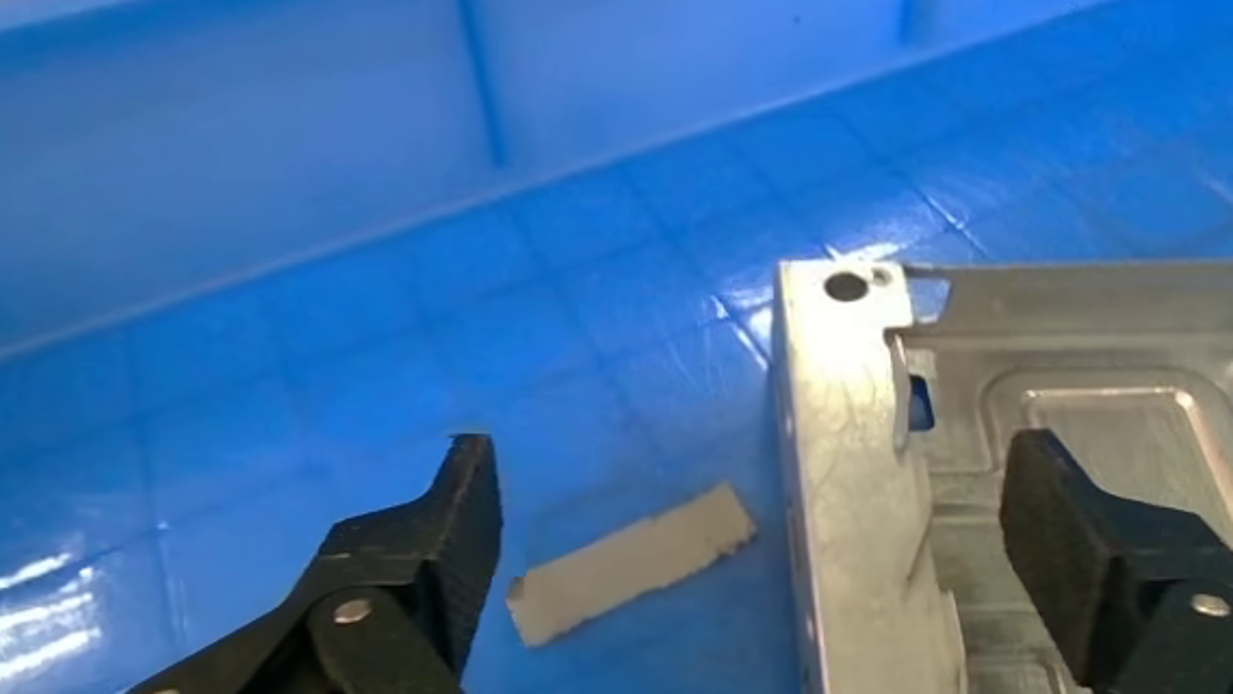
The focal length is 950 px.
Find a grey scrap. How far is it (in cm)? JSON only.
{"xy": [631, 564], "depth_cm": 26.6}
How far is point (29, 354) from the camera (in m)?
0.329
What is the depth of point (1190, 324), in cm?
29.5
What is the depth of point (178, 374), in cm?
32.0
